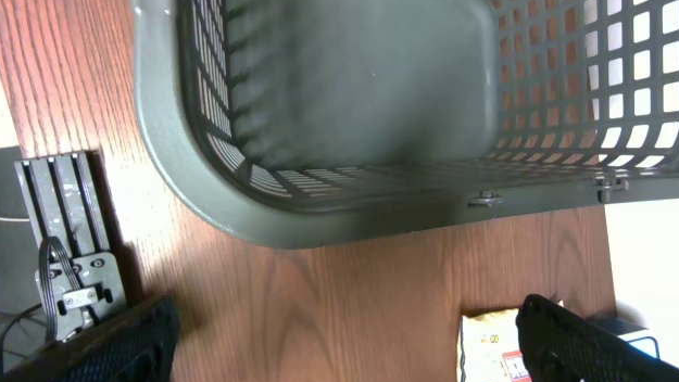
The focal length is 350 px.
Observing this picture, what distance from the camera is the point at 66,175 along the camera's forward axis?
0.362 m

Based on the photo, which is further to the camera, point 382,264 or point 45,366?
point 382,264

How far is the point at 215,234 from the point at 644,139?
1.491 ft

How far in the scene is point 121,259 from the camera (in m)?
0.393

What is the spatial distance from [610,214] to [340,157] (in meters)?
0.518

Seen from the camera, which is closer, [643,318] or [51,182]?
[51,182]

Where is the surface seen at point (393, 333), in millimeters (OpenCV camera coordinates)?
(77, 202, 496)

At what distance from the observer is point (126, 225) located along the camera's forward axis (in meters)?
0.395

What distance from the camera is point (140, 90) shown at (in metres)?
0.151

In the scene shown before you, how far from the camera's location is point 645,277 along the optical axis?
573mm

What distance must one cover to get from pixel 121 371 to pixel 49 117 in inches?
16.14

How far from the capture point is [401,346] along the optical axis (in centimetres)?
50.0

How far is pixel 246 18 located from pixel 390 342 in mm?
452

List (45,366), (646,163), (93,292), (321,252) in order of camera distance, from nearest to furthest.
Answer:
(45,366)
(646,163)
(93,292)
(321,252)

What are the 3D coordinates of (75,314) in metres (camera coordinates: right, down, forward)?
(-0.261, 0.122, 0.349)

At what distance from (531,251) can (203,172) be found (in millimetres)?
566

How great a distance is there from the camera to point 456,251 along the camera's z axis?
0.525 meters

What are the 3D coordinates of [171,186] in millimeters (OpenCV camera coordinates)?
(-76, -2, 160)

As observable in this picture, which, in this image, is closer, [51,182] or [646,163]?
[646,163]

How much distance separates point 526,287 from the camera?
567 mm

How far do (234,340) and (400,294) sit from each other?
22.8 cm

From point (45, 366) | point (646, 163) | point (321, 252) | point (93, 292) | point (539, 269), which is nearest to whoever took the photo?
point (45, 366)

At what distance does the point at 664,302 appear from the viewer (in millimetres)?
555
